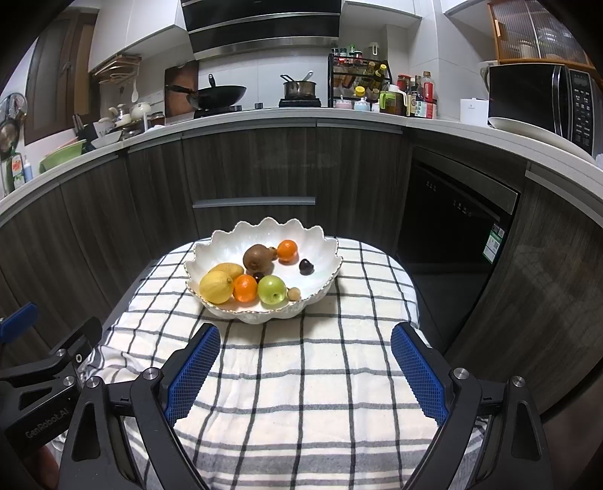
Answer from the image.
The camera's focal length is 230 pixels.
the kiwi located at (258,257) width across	58 millimetres
